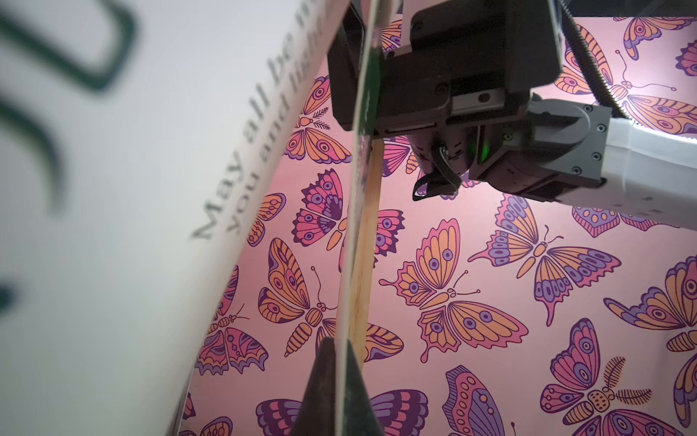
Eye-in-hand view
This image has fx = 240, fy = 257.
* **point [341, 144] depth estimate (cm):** 55.6
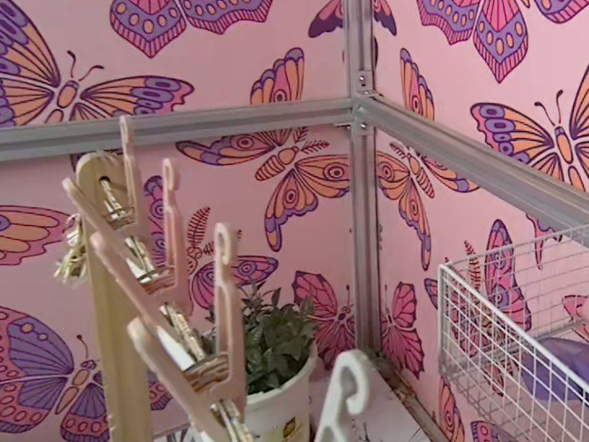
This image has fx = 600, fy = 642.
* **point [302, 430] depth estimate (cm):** 79.1
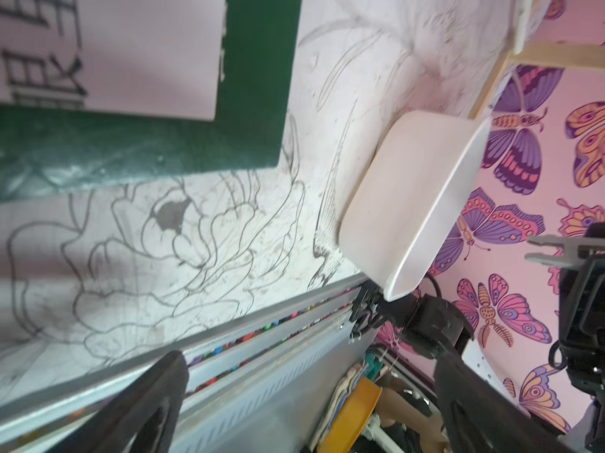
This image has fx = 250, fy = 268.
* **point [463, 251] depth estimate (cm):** 65.1
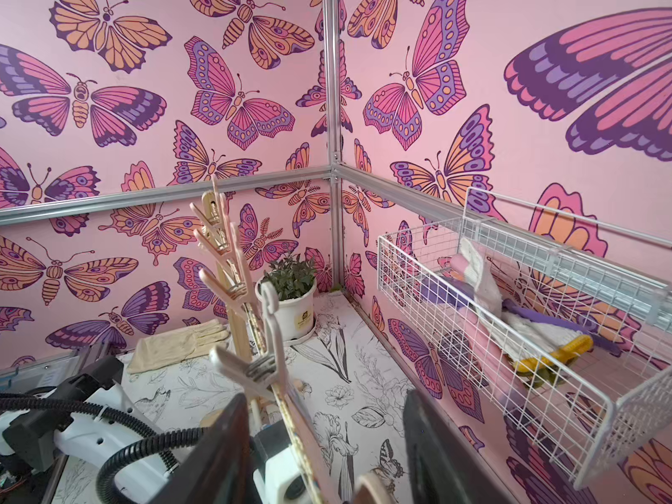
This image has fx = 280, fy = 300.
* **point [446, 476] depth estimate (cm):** 6.7
